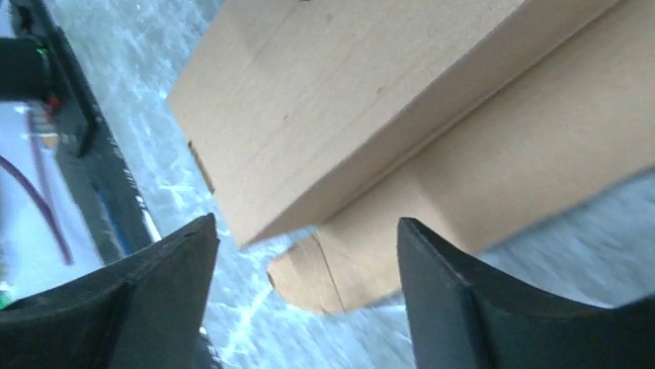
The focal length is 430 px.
| the cardboard near (625, 96) from gripper fingertips | 4.5 in. |
